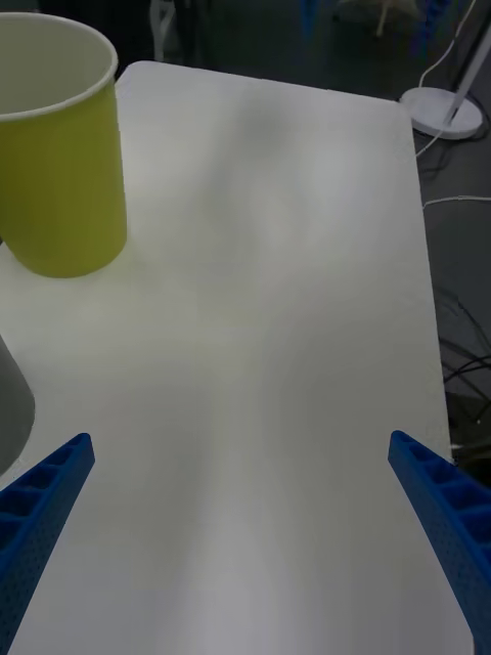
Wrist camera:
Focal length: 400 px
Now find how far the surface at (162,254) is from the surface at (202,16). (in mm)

Approx. 3342 millimeters.

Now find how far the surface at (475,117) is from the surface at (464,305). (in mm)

Approx. 1382 millimeters.

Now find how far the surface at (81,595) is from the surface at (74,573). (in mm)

Approx. 19 millimeters.

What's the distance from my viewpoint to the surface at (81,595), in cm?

Approx. 34.5 centimeters.

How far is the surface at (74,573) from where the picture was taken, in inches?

Approx. 13.9 inches.

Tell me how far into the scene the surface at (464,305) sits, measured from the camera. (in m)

Approx. 1.610 meters.

